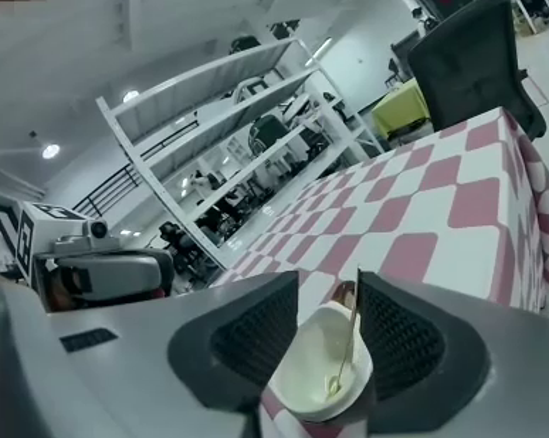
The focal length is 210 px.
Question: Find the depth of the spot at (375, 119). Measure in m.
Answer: Depth: 2.14 meters.

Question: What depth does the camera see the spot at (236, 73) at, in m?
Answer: Roughly 1.81 meters.

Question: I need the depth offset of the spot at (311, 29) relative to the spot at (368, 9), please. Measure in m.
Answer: It's 0.88 meters deeper.

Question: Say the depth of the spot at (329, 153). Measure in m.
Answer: The depth is 2.04 meters.

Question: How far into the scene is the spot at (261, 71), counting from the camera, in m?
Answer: It's roughly 2.18 meters from the lens.

